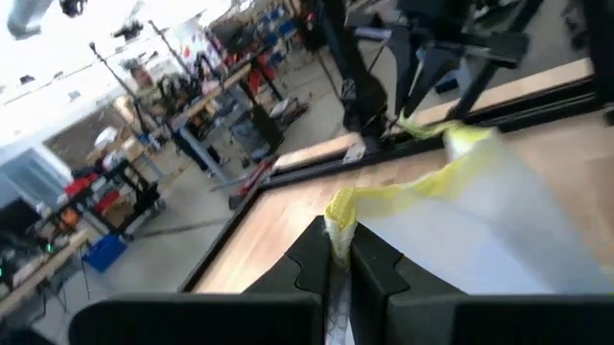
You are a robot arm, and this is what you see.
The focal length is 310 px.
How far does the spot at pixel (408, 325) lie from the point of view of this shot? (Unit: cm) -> Roughly 5.1 cm from the viewpoint.
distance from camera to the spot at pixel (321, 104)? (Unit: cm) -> Somewhere near 438.2 cm.
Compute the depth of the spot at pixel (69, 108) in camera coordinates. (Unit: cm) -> Estimated at 420.0 cm.
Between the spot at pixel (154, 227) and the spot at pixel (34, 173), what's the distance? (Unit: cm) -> Just about 170.6 cm.
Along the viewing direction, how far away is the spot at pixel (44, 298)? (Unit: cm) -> Approximately 216.3 cm.
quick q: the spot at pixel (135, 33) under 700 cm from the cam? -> Yes.
